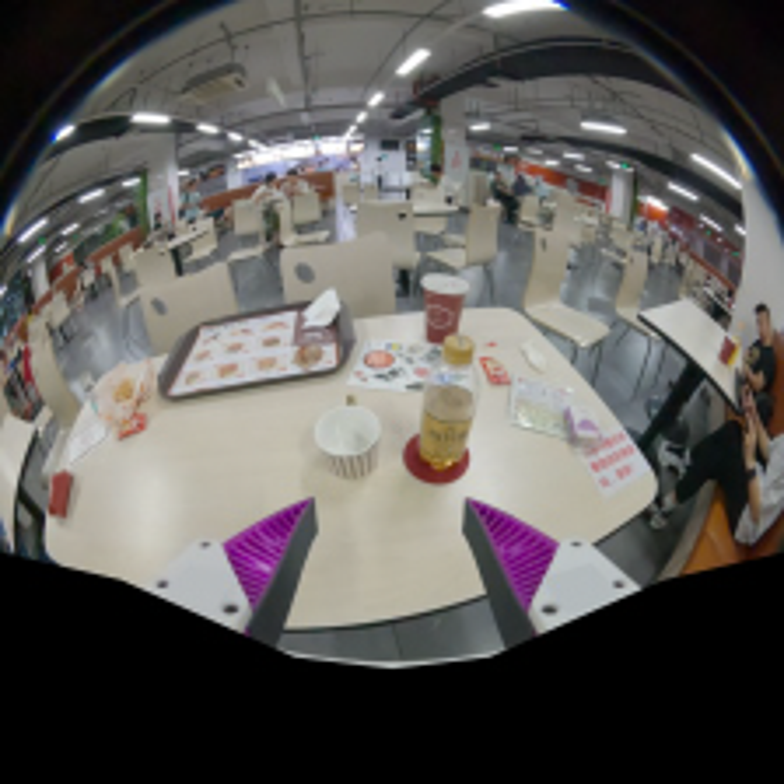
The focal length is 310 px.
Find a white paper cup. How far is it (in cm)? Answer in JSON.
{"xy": [348, 435], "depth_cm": 40.3}
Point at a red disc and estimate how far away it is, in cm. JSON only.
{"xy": [414, 463], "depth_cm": 39.2}
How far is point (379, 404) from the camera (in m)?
0.48
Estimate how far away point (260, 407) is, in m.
0.47
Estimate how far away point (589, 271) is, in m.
3.43
